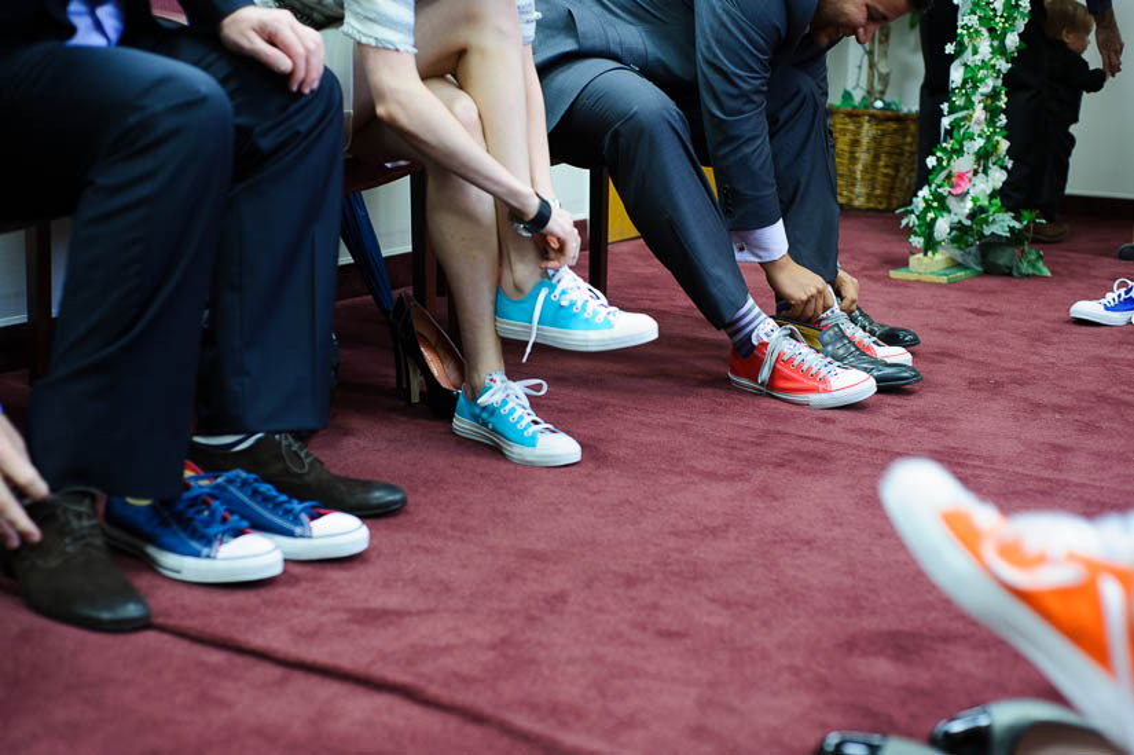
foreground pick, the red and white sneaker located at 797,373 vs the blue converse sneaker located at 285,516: the blue converse sneaker
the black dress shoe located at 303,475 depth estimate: 235 centimetres
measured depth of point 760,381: 307 centimetres
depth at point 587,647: 203 centimetres
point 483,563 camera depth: 224 centimetres
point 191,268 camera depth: 209 centimetres
